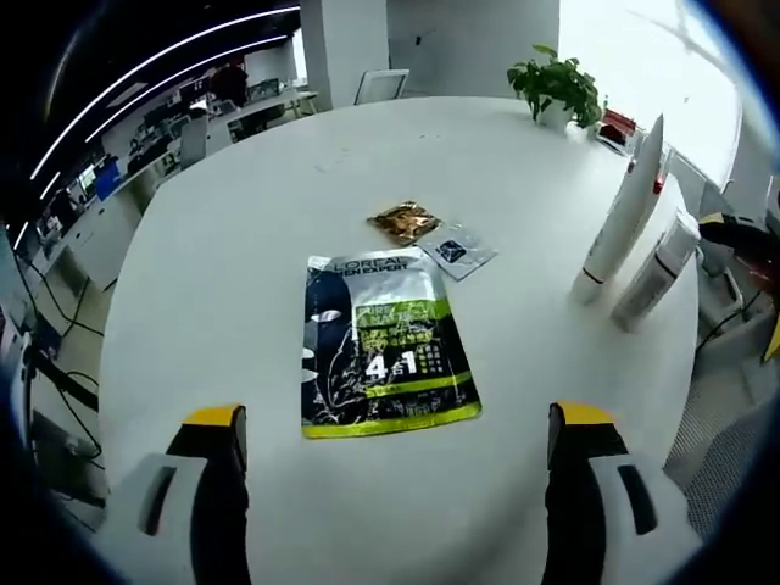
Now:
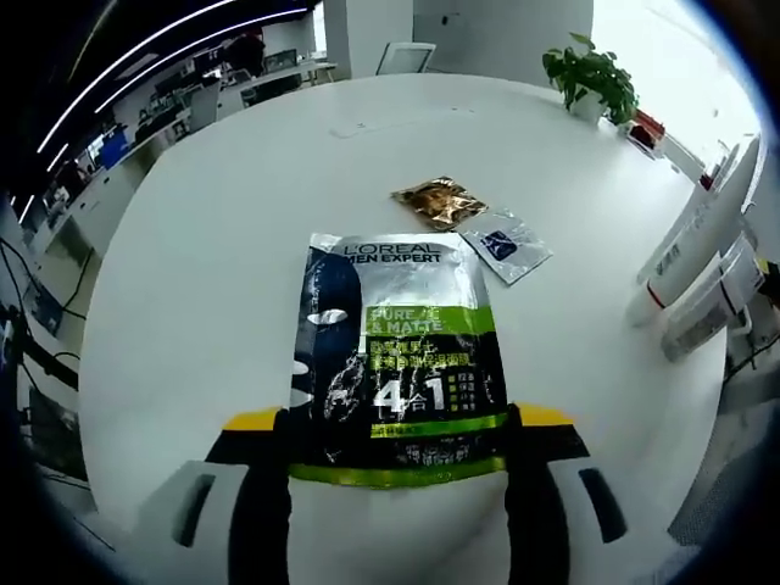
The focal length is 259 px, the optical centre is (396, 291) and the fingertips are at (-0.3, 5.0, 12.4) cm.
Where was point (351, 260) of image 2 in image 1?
[340, 274]
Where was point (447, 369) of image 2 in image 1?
[417, 344]
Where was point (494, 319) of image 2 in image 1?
[450, 307]
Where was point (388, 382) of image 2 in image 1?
[375, 358]
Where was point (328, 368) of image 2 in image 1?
[329, 352]
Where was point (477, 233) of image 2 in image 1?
[433, 244]
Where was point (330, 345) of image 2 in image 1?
[330, 336]
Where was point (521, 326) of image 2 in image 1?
[472, 310]
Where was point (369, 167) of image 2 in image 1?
[349, 197]
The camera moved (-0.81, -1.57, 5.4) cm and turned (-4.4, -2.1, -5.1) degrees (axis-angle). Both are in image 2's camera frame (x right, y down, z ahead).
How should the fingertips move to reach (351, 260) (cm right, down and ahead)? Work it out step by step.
Same point in image 1: (340, 274)
Lens distortion: too large to triangulate
Estimated depth ≈ 17.1 cm
Right of the camera = (x − centre x) × depth ÷ focal length = (351 − 396) × 17.1 ÷ 259 = -3.0 cm
Down from the camera = (y − centre y) × depth ÷ focal length = (260 − 291) × 17.1 ÷ 259 = -2.0 cm
From the fingertips = (right, down, depth) − fingertips = (-3.0, -2.0, 17.1) − (-0.3, 5.0, 12.4) = (-2.7, -7.0, 4.7) cm
Between the fingers? no
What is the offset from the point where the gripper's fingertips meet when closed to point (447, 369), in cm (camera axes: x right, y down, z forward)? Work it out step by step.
Same point in image 1: (417, 344)
Lens distortion: small
Corrected for the turn = (417, 344) rotated by (4.4, 2.1, 5.1) degrees = (422, 326)
Disparity in y = 326 − 369 = -43 px
Pixels from centre = 326 − 291 = 35 px
Depth = (focal length × move down − pixels from centre × move ahead) ÷ disparity = (259 × (-1.57) − 35 × 5.4) ÷ (-43) = (-406.63 − 189) ÷ (-43) = -595.63 ÷ (-43) = 13.9 cm
Right of the camera ≈ 2.9 cm
Down from the camera ≈ 4.4 cm
From the fingertips = (right, down, depth) − fingertips = (2.9, 4.4, 13.9) − (-0.3, 5.0, 12.4) = (3.2, -0.6, 1.5) cm
Between the fingers? maybe
